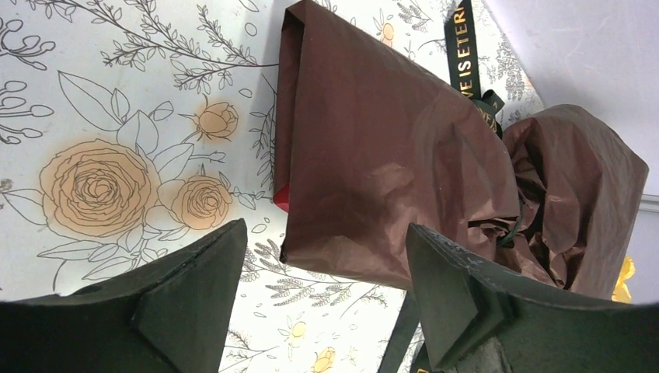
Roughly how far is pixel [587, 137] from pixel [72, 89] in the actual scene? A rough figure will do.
40 cm
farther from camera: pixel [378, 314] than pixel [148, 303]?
yes
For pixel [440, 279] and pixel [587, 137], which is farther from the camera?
pixel [587, 137]
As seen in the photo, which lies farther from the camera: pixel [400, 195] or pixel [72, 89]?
pixel [400, 195]
